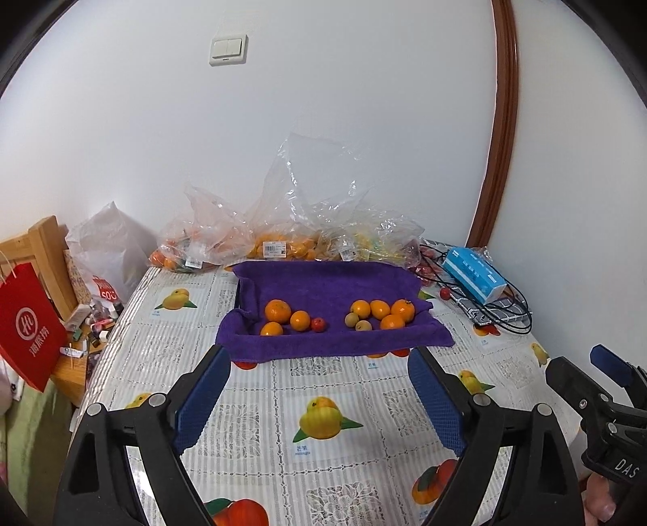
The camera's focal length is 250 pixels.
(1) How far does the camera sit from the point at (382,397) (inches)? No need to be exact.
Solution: 12 inches.
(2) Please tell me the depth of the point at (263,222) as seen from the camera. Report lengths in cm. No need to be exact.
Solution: 43 centimeters.
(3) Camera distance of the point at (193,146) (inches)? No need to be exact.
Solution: 19 inches.
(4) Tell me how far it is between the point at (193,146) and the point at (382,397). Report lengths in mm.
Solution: 663 millimeters.
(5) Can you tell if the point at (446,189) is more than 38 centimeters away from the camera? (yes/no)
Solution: Yes.
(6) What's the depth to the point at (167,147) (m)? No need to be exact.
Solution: 0.48 meters.
